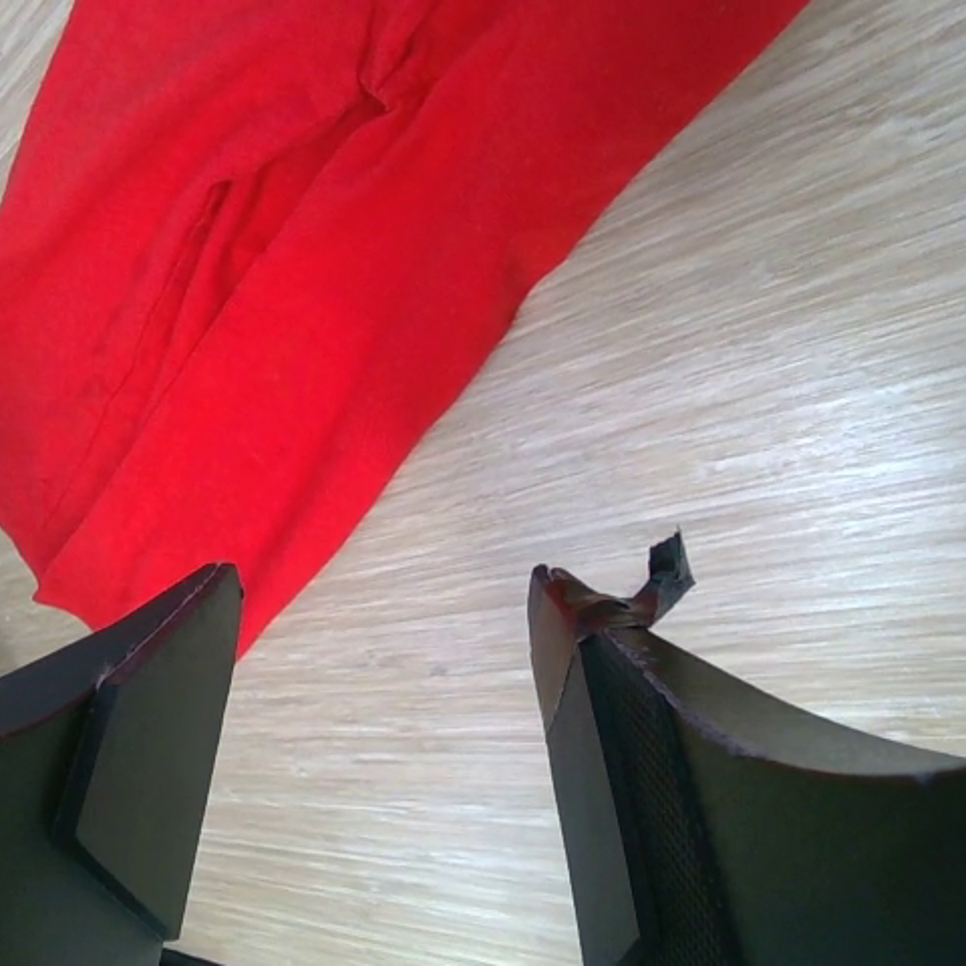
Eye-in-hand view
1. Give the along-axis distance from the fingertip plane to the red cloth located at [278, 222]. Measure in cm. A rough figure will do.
16 centimetres.
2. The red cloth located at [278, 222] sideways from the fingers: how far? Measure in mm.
Left 39 millimetres.
